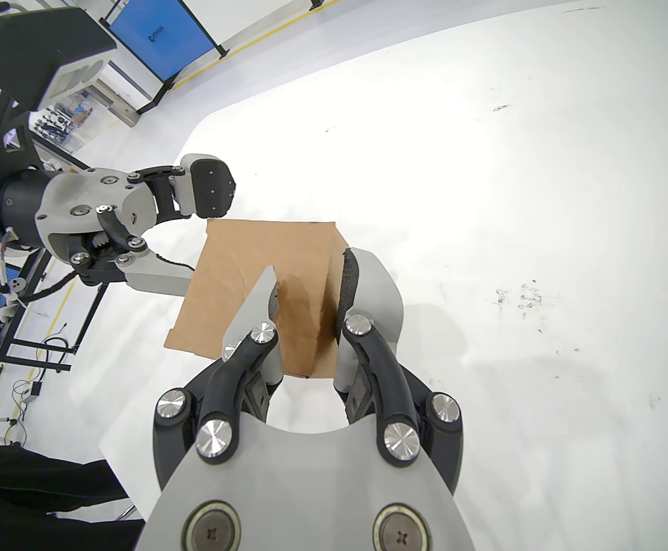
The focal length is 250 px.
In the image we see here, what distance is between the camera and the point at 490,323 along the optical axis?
14.8 centimetres

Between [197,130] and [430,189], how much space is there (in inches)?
20.35

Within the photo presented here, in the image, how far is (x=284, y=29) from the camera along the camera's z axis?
218.9 centimetres

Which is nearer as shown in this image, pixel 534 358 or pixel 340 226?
pixel 534 358

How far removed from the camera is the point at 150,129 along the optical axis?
289.2 cm

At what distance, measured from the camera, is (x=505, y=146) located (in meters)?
0.181

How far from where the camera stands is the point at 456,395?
144 mm

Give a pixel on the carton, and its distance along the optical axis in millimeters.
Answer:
(236, 271), 138 millimeters

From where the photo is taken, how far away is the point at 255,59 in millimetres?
2220

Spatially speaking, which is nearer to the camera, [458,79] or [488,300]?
[488,300]

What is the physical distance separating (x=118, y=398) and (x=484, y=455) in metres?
0.394

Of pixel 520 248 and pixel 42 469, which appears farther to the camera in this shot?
pixel 42 469

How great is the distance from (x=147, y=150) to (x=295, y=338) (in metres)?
3.275

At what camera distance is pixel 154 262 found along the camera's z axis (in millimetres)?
152

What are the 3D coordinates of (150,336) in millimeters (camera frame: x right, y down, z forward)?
(-208, 82, 335)

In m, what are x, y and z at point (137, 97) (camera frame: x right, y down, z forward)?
(-2.170, -2.266, 3.119)

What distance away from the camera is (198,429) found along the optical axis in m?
0.064

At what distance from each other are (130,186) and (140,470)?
28.0 cm
